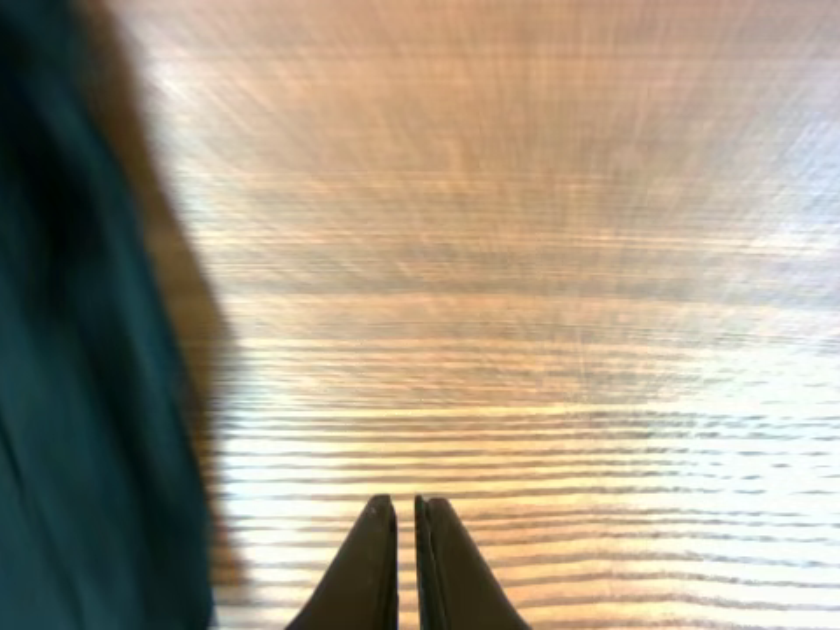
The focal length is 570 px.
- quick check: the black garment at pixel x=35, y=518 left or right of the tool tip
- left
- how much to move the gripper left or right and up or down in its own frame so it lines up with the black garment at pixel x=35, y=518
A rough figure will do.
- left by 12 cm; down by 6 cm
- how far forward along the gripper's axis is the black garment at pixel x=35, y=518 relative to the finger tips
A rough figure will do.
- 6 cm
